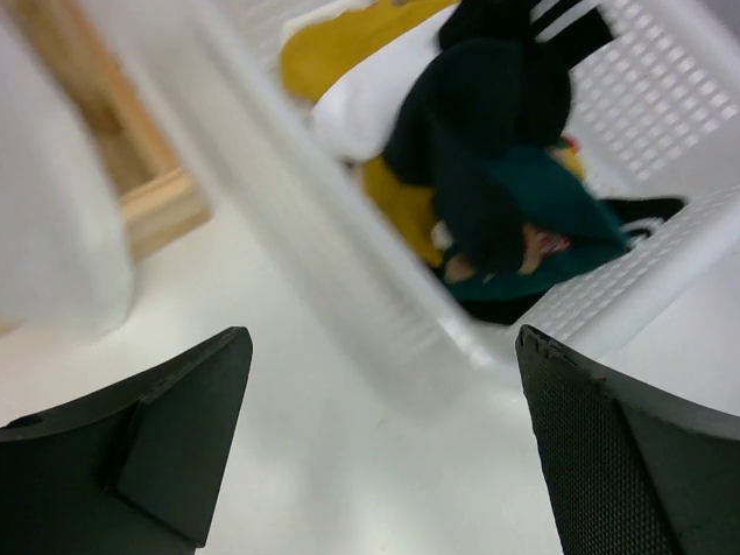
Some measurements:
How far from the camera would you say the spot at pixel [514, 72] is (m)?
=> 0.287 metres
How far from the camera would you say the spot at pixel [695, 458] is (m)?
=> 0.062 metres
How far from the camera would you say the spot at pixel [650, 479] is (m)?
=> 0.073 metres
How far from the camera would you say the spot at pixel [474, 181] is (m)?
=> 0.266 metres
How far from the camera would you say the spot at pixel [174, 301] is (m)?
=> 0.309 metres
